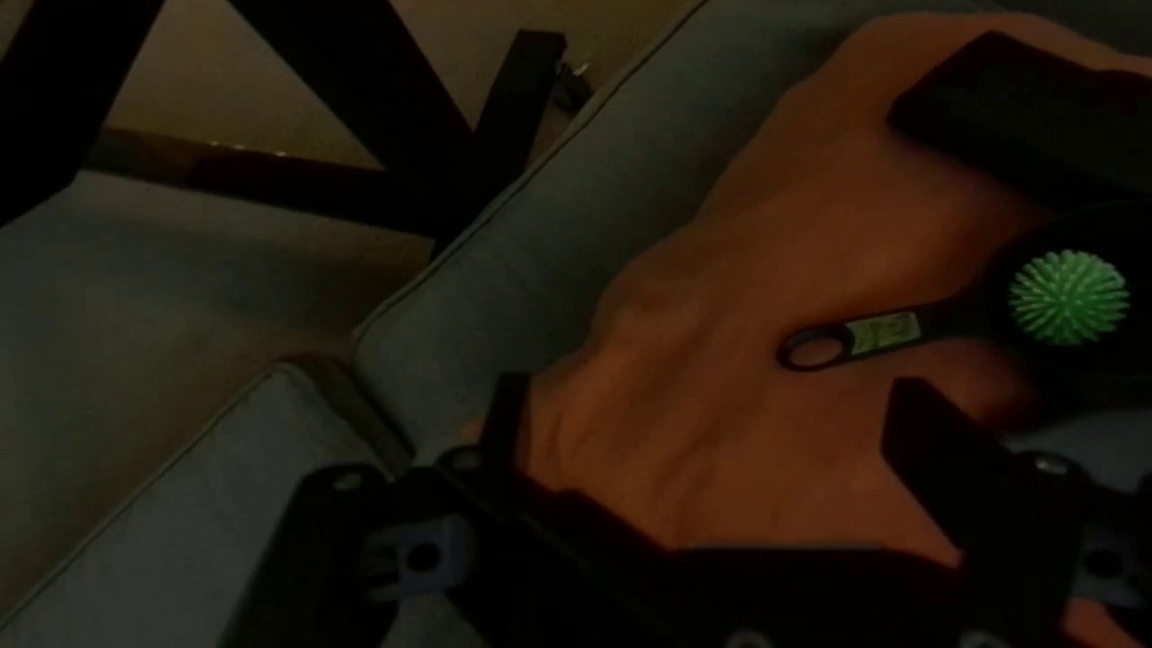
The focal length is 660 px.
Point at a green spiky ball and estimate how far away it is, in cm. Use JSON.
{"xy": [1069, 297], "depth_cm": 25.0}
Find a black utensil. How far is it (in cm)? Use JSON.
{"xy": [976, 310], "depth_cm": 25.9}
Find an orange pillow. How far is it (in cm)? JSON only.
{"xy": [720, 297], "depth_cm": 32.3}
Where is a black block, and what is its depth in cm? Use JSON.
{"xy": [1026, 116], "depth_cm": 28.2}
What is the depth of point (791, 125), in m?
0.38
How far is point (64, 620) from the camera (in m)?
0.50
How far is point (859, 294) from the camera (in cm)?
29.2
